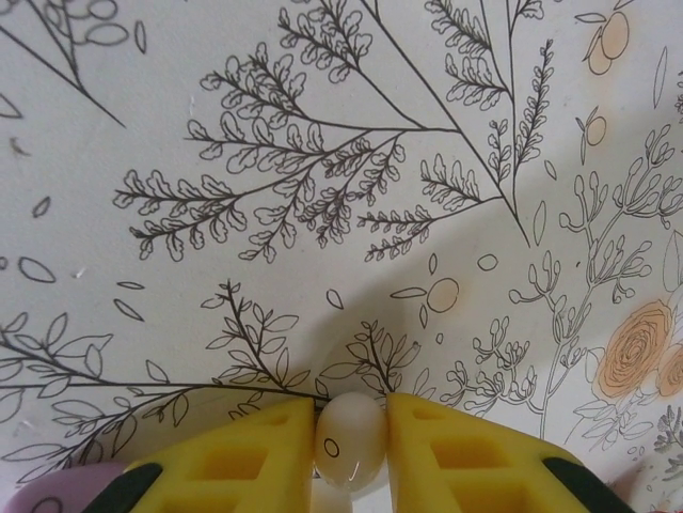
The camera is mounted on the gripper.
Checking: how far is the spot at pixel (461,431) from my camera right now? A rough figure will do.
~7cm

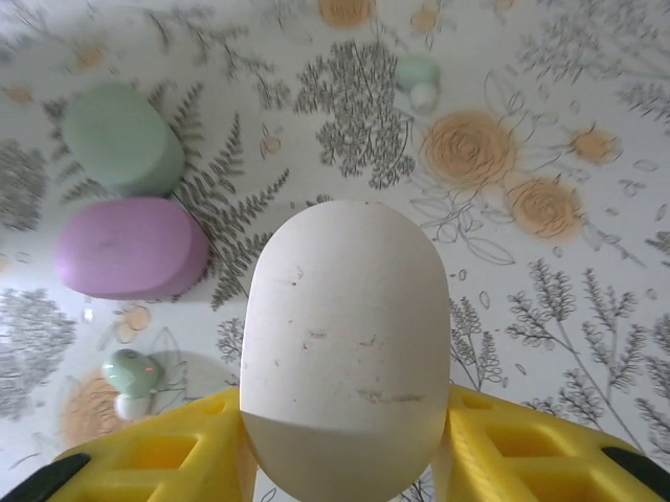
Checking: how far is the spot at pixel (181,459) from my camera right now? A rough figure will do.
~7cm

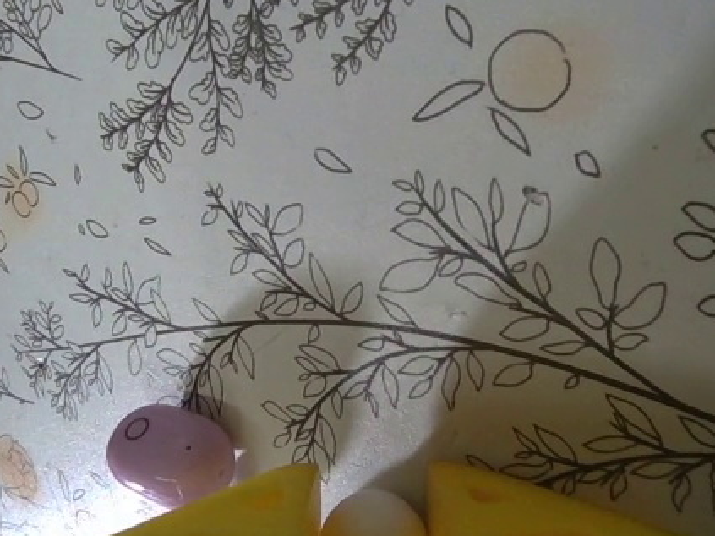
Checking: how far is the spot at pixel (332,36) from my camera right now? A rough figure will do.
~8cm

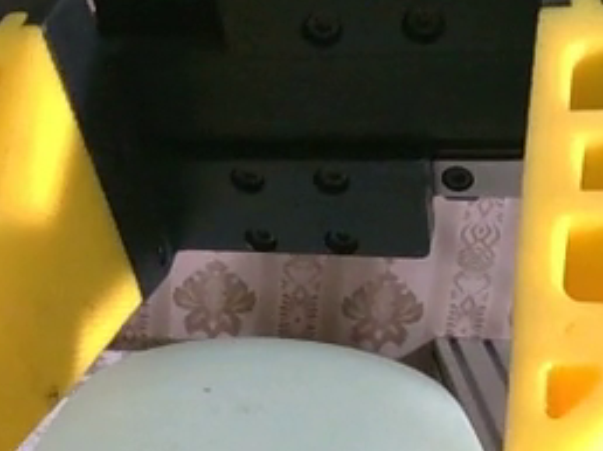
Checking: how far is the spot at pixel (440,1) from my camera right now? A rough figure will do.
~14cm

